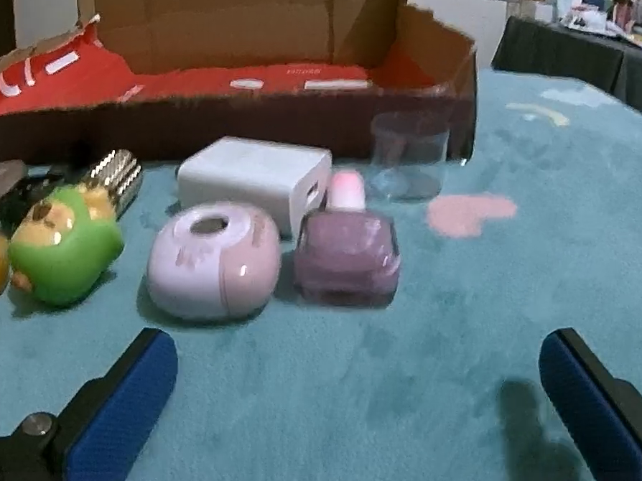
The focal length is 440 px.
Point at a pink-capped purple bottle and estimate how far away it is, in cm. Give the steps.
Location: (345, 250)
Edges: (300, 234), (396, 241)
Apparent size = √((396 - 300)² + (241 - 234)²) = 96 px
Real size ≈ 3.3 cm
Distance from the camera = focal length × real size / apparent size = 440 × 3.3 / 96 = 15.1 cm
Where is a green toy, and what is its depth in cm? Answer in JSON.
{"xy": [62, 247], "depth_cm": 12.4}
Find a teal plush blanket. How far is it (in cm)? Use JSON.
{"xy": [337, 474], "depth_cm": 9.1}
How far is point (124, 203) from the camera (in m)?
0.188
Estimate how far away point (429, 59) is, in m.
0.321
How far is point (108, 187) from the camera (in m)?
0.176
